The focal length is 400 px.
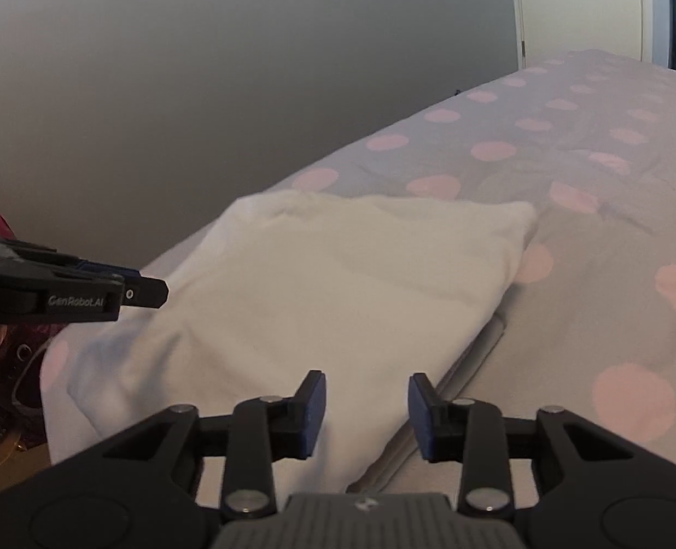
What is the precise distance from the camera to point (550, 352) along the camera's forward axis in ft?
0.968

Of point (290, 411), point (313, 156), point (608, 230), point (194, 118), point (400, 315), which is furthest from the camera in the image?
point (313, 156)

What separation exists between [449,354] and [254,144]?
1383 mm

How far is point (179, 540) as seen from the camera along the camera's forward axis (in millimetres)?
47

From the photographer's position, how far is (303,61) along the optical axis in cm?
142.7

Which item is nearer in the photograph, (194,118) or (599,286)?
(599,286)

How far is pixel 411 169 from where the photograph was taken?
58.5 cm

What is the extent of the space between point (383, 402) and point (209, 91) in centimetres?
134.2

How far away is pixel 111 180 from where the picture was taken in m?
1.182

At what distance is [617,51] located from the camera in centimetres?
169.1

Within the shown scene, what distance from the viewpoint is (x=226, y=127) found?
1364 millimetres

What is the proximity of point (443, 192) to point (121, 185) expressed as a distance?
1.125 metres

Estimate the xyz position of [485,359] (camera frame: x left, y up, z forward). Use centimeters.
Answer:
(-11.1, -6.4, 29.2)

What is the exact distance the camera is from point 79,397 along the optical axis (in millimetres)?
291

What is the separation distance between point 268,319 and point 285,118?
1.366 meters

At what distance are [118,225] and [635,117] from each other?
4.929 feet

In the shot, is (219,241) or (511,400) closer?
(511,400)

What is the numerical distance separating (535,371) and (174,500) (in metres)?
0.296

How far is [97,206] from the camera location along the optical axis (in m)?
1.184

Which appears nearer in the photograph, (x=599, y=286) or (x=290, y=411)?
(x=290, y=411)

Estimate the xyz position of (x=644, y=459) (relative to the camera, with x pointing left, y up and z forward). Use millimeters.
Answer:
(-57, -35, 55)

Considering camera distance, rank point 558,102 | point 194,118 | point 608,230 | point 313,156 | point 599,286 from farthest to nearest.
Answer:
point 313,156, point 194,118, point 558,102, point 608,230, point 599,286

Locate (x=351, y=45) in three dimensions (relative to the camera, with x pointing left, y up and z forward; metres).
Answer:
(-0.040, 0.955, 1.516)
